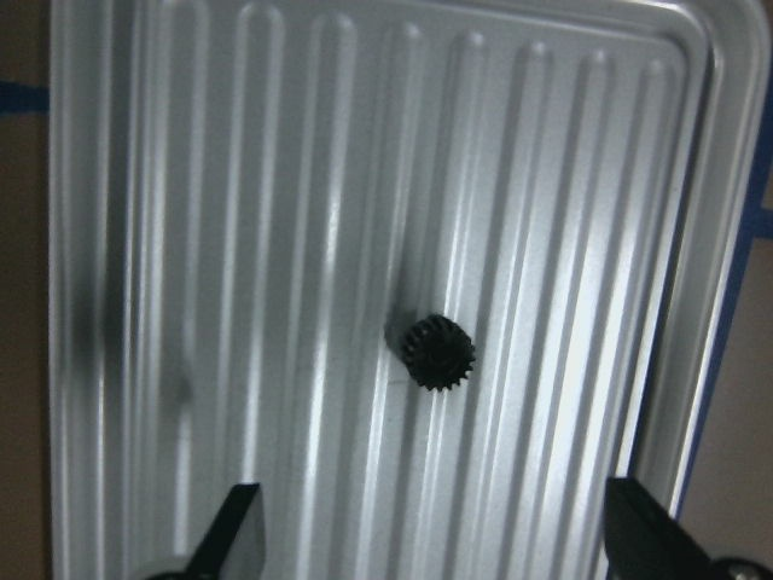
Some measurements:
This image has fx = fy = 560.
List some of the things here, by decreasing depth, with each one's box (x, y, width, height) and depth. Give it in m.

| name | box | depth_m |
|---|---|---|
| silver metal tray | [50, 0, 719, 580] | 0.177 |
| black plastic gear | [400, 314, 76, 76] | 0.170 |

